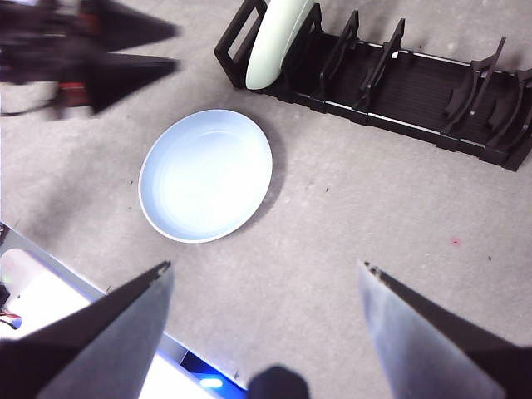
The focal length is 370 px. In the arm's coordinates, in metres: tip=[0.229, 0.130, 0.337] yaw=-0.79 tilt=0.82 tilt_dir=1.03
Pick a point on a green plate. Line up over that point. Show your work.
Green plate: at (278, 38)
Where the gripper would land: (342, 336)
Error right in the image ≈ -0.041 m
Error up in the image ≈ 0.302 m
Image right, in the arm's axes = (cos(yaw), sin(yaw)) = (cos(-0.79), sin(-0.79)) = (0.704, -0.710)
Image up, in the arm's axes = (-sin(yaw), cos(yaw)) = (0.710, 0.704)
Move = error right · image right + error up · image up = -0.041 · (0.704, -0.710) + 0.302 · (0.710, 0.704) = (0.186, 0.242) m
Goal = tip + move = (0.229, 0.130) + (0.186, 0.242) = (0.415, 0.372) m
Distance to move = √(0.186² + 0.242²) = 0.305 m
Already lined up (within 0.02 m)? 0.305 ≥ 0.02, so no
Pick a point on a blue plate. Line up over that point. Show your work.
Blue plate: at (207, 175)
Where the gripper would land: (342, 336)
Error right in the image ≈ -0.178 m
Error up in the image ≈ 0.217 m
Image right, in the arm's axes = (cos(yaw), sin(yaw)) = (cos(-0.79), sin(-0.79)) = (0.704, -0.710)
Image up, in the arm's axes = (-sin(yaw), cos(yaw)) = (0.710, 0.704)
Move = error right · image right + error up · image up = -0.178 · (0.704, -0.710) + 0.217 · (0.710, 0.704) = (0.029, 0.279) m
Goal = tip + move = (0.229, 0.130) + (0.029, 0.279) = (0.258, 0.409) m
Distance to move = √(0.029² + 0.279²) = 0.281 m
Already lined up (within 0.02 m)? 0.281 ≥ 0.02, so no
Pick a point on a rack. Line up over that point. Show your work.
Rack: at (390, 82)
Where the gripper would land: (342, 336)
Error right in the image ≈ 0.085 m
Error up in the image ≈ 0.316 m
Image right, in the arm's axes = (cos(yaw), sin(yaw)) = (cos(-0.79), sin(-0.79)) = (0.704, -0.710)
Image up, in the arm's axes = (-sin(yaw), cos(yaw)) = (0.710, 0.704)
Move = error right · image right + error up · image up = 0.085 · (0.704, -0.710) + 0.316 · (0.710, 0.704) = (0.284, 0.162) m
Goal = tip + move = (0.229, 0.130) + (0.284, 0.162) = (0.513, 0.292) m
Distance to move = √(0.284² + 0.162²) = 0.327 m
Already lined up (within 0.02 m)? 0.327 ≥ 0.02, so no
